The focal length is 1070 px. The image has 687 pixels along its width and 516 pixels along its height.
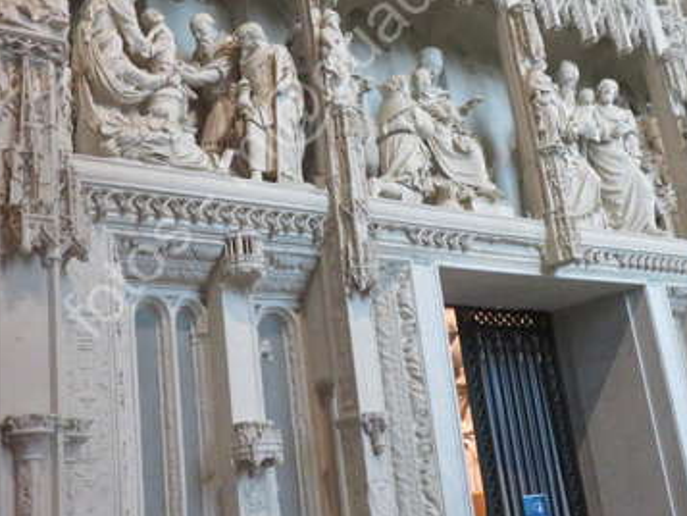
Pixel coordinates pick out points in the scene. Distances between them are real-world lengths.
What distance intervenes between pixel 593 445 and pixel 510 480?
2.89 feet

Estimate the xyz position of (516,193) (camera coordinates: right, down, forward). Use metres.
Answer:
(1.54, -0.59, 9.75)

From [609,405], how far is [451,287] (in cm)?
197

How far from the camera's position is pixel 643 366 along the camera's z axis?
30.8 feet

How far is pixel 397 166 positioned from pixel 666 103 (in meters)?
3.50

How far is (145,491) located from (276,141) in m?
2.48

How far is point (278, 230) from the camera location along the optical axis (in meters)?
7.05

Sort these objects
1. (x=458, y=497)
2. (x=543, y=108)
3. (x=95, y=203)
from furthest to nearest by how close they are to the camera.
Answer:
(x=543, y=108) → (x=458, y=497) → (x=95, y=203)

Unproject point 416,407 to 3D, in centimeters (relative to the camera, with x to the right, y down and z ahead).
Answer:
(48, 99, 738)

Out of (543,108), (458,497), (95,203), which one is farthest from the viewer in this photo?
(543,108)

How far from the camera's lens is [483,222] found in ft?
27.1

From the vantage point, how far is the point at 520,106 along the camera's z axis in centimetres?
899

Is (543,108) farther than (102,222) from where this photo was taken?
Yes

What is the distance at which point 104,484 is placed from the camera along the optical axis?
5.85 meters

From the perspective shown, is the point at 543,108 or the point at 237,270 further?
the point at 543,108

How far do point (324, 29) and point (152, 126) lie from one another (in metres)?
1.56

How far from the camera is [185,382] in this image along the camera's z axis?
22.2 ft

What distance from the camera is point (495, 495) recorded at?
9167 millimetres

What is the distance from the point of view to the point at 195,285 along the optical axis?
6953 millimetres

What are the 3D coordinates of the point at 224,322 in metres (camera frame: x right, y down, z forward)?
(-0.76, 0.40, 6.80)

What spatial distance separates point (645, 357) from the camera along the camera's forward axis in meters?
9.40

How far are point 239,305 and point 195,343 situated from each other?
1.22 feet

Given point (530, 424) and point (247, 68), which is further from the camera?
point (530, 424)
